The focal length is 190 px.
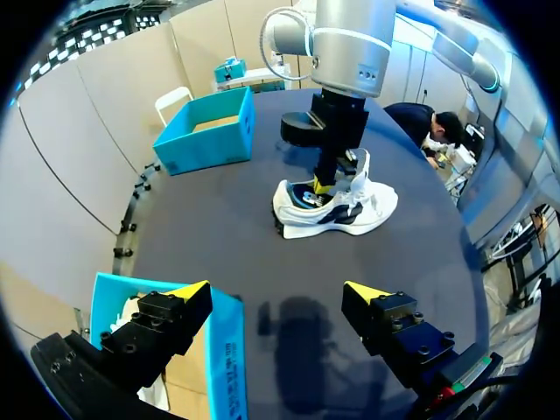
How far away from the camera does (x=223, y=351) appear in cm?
19.9

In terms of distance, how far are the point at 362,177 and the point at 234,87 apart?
7.521ft

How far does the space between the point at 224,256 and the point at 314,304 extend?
214 millimetres

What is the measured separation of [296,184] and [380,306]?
1.010 ft

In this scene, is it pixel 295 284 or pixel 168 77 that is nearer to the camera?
pixel 295 284

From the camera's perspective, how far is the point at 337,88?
0.567 ft

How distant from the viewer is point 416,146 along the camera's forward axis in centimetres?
54.2

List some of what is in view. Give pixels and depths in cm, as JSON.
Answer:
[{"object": "shoe", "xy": [351, 206], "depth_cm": 33.9}]

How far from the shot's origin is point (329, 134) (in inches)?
8.61

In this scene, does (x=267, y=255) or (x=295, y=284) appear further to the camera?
(x=267, y=255)

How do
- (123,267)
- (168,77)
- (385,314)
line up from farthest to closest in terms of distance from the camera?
(168,77)
(123,267)
(385,314)

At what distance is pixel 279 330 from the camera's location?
29.3 cm

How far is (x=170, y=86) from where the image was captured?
1.90 meters

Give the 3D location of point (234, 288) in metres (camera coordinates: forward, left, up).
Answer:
(0.347, 0.088, -0.149)

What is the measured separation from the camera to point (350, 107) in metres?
0.19

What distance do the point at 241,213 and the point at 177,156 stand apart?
299 mm

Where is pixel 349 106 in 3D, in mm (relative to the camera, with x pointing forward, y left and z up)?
(193, -90, 137)

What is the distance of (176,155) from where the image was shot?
0.50 meters
